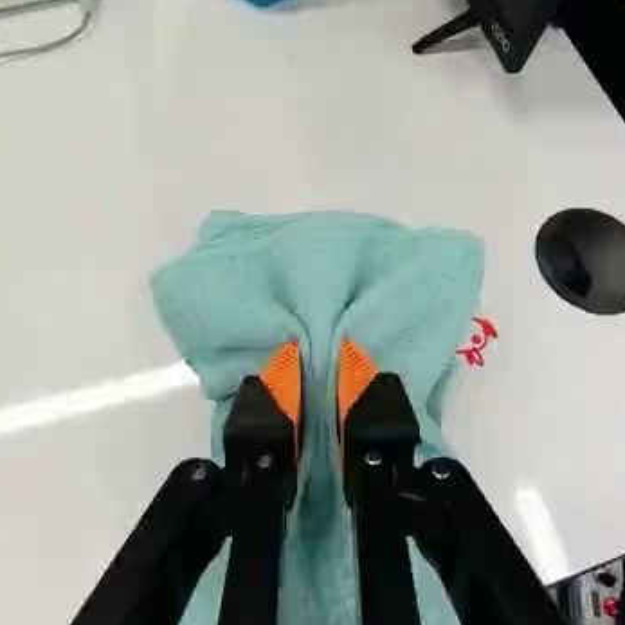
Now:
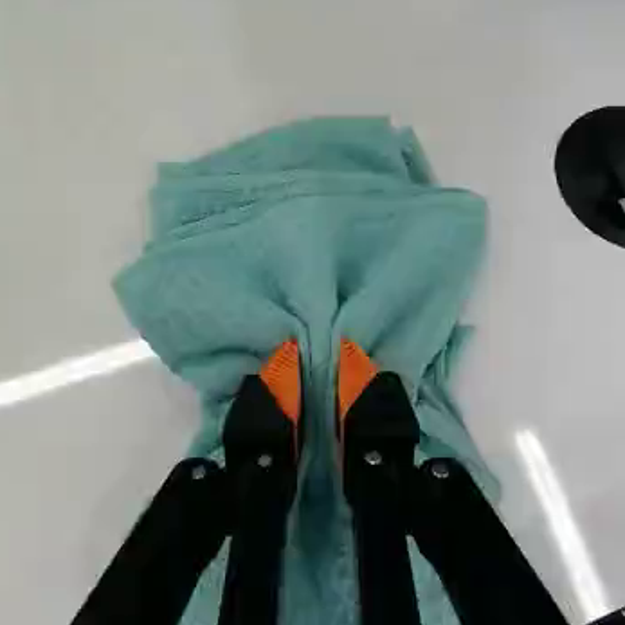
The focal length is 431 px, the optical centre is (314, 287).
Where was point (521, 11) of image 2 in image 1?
[514, 136]
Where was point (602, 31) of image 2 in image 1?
[573, 153]
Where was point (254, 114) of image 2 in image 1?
[321, 201]
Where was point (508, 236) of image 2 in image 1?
[501, 299]
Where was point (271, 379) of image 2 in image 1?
moved
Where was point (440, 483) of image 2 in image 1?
on the gripper
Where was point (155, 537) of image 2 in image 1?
on the gripper
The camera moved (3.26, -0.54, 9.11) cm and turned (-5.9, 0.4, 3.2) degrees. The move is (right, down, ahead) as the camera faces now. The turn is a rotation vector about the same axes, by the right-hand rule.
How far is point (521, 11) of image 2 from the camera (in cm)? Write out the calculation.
In image 1: (514, 136)
Lens distortion: small
Corrected for the turn = (514, 136) rotated by (5.9, -0.4, -3.2) degrees = (509, 73)
Shift in y = 73 - 11 = 62 px
Pixels from centre = 73 - 287 = -214 px
Depth = (focal length * move down - pixels from centre * move ahead) / shift = (431 * (-0.54) - (-214) * 9.11) / 62 = (-232.74 - (-1949.54)) / 62 = 1716.8 / 62 = 27.7 cm
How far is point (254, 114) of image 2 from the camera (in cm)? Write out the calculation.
In image 1: (321, 201)
Lens distortion: small
Corrected for the turn = (321, 201) rotated by (5.9, -0.4, -3.2) degrees = (312, 154)
Shift in x = 312 - 254 = 58 px
Pixels from centre = 312 - 314 = -2 px
Depth = (focal length * move right - pixels from centre * move ahead) / shift = (431 * 3.26 - (-2) * 9.11) / 58 = (1405.06 - (-18.22)) / 58 = 1423.28 / 58 = 24.5 cm
